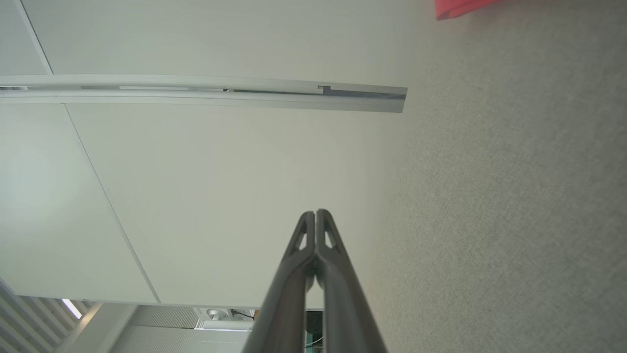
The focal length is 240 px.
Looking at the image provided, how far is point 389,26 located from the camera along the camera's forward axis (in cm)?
58.6

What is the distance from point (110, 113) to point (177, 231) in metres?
0.452

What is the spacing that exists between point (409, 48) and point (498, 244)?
61.6cm

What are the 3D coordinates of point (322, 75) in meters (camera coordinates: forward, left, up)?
(0.656, -0.028, 0.330)

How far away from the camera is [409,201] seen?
1.061 ft

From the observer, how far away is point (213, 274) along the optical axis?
3.437 feet

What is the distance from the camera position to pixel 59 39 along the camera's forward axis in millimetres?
577

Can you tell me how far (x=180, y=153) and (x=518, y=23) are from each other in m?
0.817

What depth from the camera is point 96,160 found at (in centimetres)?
78.3

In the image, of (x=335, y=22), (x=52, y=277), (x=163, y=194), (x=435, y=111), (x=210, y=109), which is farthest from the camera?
(x=52, y=277)

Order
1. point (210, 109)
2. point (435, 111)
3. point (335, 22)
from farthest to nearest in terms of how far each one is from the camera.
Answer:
point (210, 109) → point (335, 22) → point (435, 111)

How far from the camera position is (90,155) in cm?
77.2

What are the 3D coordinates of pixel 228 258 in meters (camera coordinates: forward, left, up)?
(1.004, 0.351, -0.265)

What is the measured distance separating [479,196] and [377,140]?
0.587 metres

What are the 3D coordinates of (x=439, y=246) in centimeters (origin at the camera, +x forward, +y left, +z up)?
(24.3, -13.0, -5.3)

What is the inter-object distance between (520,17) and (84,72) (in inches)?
36.73

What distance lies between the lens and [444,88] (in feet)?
0.825

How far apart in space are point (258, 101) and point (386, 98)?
37.0 centimetres

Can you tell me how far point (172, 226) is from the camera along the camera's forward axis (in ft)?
2.975

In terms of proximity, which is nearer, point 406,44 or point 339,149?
point 406,44

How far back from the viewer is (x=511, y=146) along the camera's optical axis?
159 millimetres

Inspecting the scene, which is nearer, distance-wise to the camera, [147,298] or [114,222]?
[114,222]

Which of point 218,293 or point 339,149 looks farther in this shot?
point 218,293
